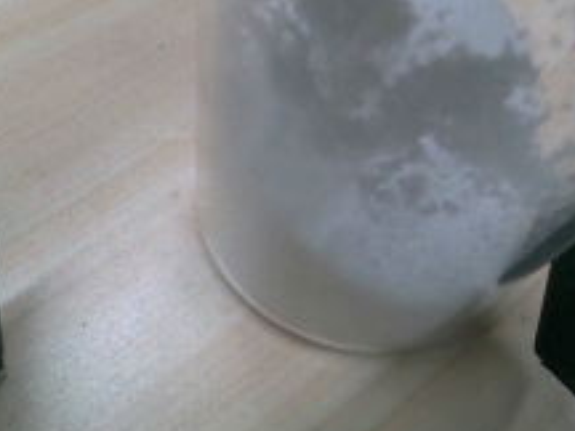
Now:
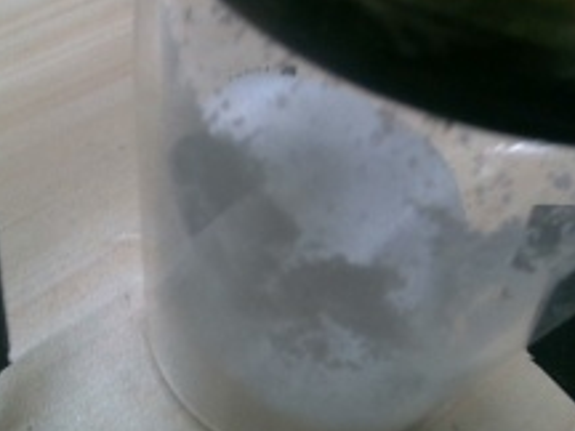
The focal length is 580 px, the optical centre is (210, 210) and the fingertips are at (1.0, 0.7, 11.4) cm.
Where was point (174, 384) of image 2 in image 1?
[232, 276]
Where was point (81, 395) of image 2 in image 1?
[133, 292]
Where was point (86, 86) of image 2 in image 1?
out of view
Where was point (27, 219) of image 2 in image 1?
[68, 120]
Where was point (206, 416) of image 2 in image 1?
[267, 306]
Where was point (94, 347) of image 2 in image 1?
[144, 244]
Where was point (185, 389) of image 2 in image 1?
[245, 279]
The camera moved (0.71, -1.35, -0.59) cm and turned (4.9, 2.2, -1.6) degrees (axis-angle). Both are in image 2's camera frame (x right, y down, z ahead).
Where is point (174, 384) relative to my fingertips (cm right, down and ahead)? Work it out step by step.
Same point in image 1: (232, 276)
Lens distortion: small
With the camera's turn undone = (232, 276) rotated by (-4.9, -2.2, 1.6) degrees = (207, 327)
Disparity in y = 327 - 384 = -57 px
Pixels from centre = 327 - 210 = 117 px
Depth = (focal length * move down - pixels from centre * move ahead) / disparity = (580 * (-1.35) - 117 * (-0.59)) / (-57) = (-783 - (-69.03)) / (-57) = -713.97 / (-57) = 12.5 cm
Right of the camera = (x - centre x) * depth / focal length = (174 - 210) * 12.5 / 580 = -0.8 cm
Down from the camera = (y - centre y) * depth / focal length = (384 - 210) * 12.5 / 580 = 3.8 cm
From the fingertips = (right, down, depth) - fingertips = (-0.8, 3.8, 12.5) - (1.0, 0.7, 11.4) = (-1.8, 3.1, 1.1) cm
Between the fingers? no
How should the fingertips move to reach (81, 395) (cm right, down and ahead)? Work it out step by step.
Same point in image 1: (133, 292)
Lens distortion: small
With the camera's turn undone = (133, 292) rotated by (-4.9, -2.2, 1.6) degrees = (106, 341)
Disparity in y = 341 - 395 = -54 px
Pixels from centre = 341 - 210 = 131 px
Depth = (focal length * move down - pixels from centre * move ahead) / disparity = (580 * (-1.35) - 131 * (-0.59)) / (-54) = (-783 - (-77.29)) / (-54) = -705.71 / (-54) = 13.1 cm
Right of the camera = (x - centre x) * depth / focal length = (81 - 210) * 13.1 / 580 = -2.9 cm
Down from the camera = (y - centre y) * depth / focal length = (395 - 210) * 13.1 / 580 = 4.2 cm
From the fingertips = (right, down, depth) - fingertips = (-2.9, 4.2, 13.1) - (1.0, 0.7, 11.4) = (-3.9, 3.5, 1.7) cm
Between the fingers? no
